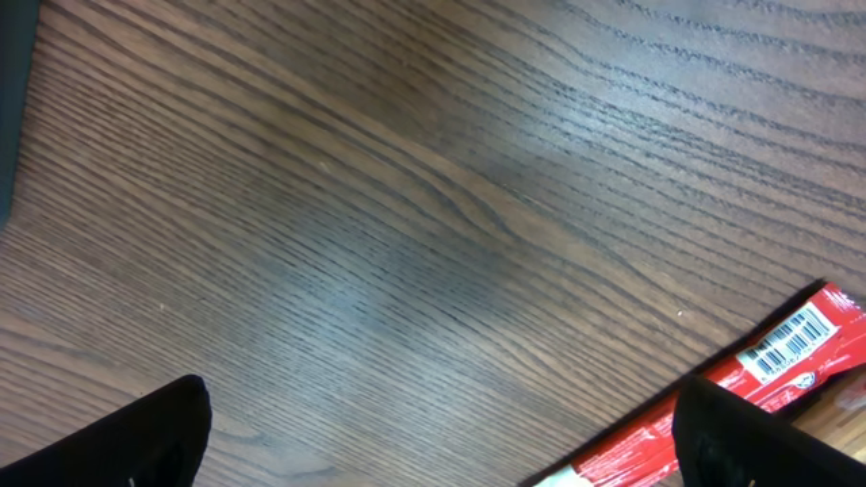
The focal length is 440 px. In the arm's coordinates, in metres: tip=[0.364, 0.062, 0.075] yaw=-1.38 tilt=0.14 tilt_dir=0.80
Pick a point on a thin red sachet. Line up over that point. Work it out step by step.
Thin red sachet: at (758, 379)
Where the gripper would land: (449, 260)
Offset right in the picture ≈ 0.123 m
Offset up in the picture ≈ -0.041 m
Picture right, in the arm's axes = (cos(yaw), sin(yaw)) = (cos(-1.38), sin(-1.38)) = (0.190, -0.982)
Picture up, in the arm's axes = (-sin(yaw), cos(yaw)) = (0.982, 0.190)
Move = offset right · picture right + offset up · picture up = 0.123 · (0.190, -0.982) + (-0.041) · (0.982, 0.190) = (-0.017, -0.129) m
New position = tip + move = (0.364, 0.062) + (-0.017, -0.129) = (0.347, -0.067) m
Distance to move = √((-0.017)² + (-0.129)²) = 0.130 m
Already lined up (within 0.02 m)? 0.130 ≥ 0.02, so no
